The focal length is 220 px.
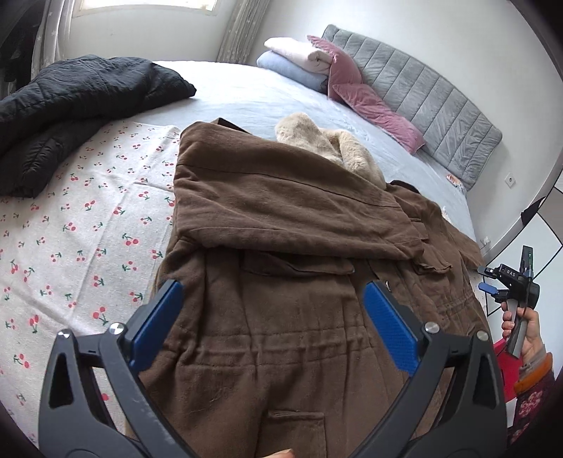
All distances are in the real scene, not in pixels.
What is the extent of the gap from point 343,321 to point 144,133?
0.41 metres

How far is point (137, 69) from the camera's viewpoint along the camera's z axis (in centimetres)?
35.1

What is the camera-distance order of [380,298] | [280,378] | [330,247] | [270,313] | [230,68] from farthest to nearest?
[230,68], [330,247], [270,313], [280,378], [380,298]

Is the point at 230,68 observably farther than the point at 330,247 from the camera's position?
Yes

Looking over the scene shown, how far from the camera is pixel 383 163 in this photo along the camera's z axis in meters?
0.64

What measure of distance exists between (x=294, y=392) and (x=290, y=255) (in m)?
0.12

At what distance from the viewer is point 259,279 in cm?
18.4

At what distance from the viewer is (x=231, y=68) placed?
0.96 meters

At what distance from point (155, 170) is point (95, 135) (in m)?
0.18

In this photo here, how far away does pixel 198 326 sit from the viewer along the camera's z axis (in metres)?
0.14

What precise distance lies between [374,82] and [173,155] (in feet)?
5.31

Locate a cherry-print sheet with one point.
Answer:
[77, 240]

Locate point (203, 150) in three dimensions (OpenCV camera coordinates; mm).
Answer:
(-82, -87, 246)

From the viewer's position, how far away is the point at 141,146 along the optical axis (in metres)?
0.29

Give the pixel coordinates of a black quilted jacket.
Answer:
[70,106]

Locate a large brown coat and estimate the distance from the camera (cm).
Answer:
[282,282], 19.0 cm

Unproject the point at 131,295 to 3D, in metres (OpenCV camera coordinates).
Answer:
(-0.115, 0.060, 0.143)

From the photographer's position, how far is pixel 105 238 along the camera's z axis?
163 millimetres

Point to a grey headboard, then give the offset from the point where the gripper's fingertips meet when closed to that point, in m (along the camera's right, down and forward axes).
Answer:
(440,106), offset (1.198, -0.859, 0.882)

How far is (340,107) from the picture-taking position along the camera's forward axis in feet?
3.55

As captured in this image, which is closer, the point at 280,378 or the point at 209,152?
the point at 280,378

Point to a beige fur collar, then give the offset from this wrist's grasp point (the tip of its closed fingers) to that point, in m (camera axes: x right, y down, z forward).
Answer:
(327, 141), offset (0.106, -0.188, 0.249)
